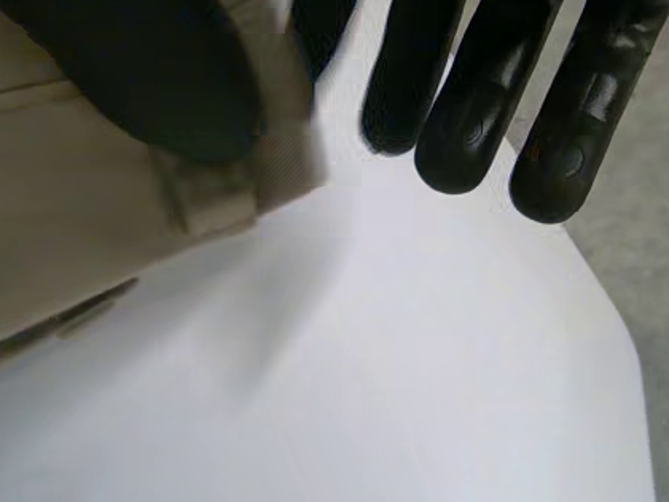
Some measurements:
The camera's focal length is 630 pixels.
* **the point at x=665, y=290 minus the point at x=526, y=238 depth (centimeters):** 11.3
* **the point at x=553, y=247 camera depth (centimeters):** 52.5
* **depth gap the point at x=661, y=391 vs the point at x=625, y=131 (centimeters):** 9.6
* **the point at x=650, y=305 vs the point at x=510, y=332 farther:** point at x=650, y=305
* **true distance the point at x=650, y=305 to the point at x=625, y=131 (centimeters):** 17.7
